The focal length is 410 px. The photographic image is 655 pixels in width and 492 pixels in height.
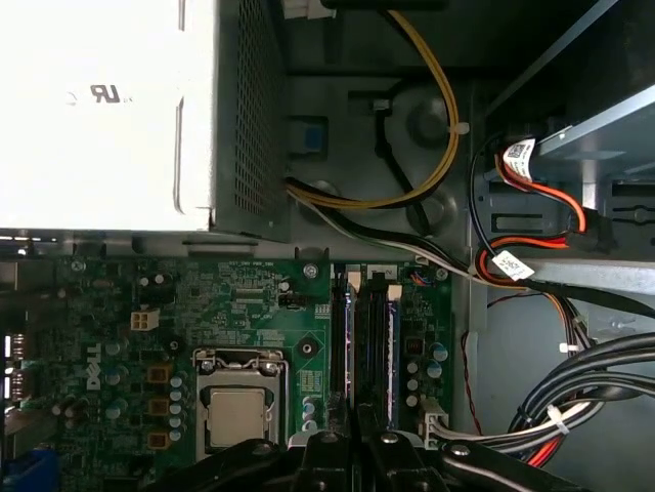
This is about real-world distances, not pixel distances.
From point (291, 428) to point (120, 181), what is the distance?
18.0cm

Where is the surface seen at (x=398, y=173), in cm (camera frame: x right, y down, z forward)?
(4.2, -4.5, 23.4)

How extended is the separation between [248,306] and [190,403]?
62mm

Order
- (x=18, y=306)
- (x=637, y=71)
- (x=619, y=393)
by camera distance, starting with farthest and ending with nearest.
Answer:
(x=18, y=306) → (x=619, y=393) → (x=637, y=71)

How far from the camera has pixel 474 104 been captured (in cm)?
23.0

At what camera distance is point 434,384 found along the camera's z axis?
0.219 metres

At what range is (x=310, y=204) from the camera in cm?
21.6

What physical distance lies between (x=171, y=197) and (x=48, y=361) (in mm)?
205

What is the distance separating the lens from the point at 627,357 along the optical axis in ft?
0.518

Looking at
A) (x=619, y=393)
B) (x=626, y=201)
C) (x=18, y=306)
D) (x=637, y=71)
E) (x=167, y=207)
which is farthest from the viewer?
(x=626, y=201)

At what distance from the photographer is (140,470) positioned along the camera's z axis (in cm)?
22.6

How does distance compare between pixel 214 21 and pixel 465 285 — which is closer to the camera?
pixel 214 21

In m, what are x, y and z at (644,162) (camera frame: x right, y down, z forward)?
(0.141, -0.039, 0.178)

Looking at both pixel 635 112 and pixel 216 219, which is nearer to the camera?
pixel 216 219

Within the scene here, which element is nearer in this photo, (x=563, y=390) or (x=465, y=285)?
(x=563, y=390)

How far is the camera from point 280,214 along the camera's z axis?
199mm

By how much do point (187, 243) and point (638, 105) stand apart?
0.685 ft

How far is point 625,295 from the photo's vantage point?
0.161 metres

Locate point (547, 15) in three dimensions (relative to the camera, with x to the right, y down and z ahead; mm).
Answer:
(88, -94, 160)

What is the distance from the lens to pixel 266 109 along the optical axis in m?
0.152

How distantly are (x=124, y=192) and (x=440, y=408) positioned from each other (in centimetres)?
18.4

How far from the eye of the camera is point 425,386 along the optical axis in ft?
0.714

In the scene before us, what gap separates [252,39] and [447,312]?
0.169 m
